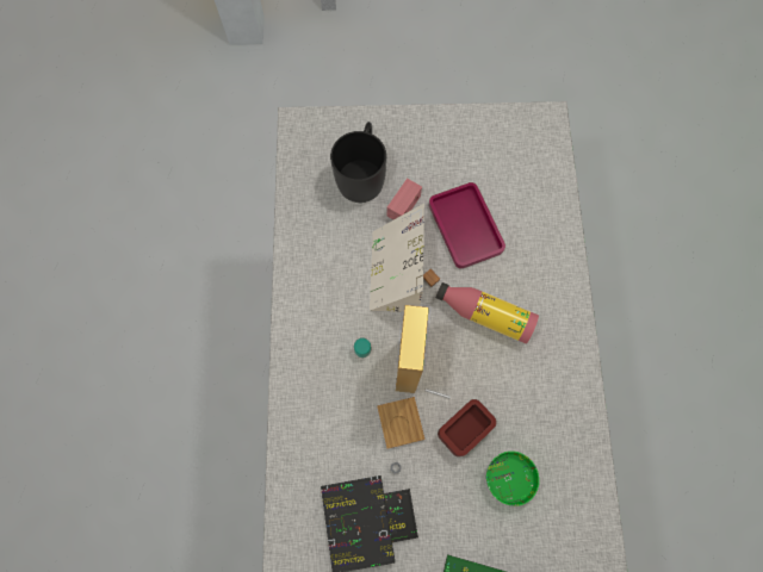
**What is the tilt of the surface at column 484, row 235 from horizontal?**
0 deg

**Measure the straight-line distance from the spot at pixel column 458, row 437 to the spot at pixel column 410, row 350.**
9.8 inches

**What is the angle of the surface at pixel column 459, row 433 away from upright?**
90 deg

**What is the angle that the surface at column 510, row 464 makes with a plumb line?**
90 deg

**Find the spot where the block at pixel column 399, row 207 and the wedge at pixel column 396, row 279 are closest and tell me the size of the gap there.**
0.6 inches

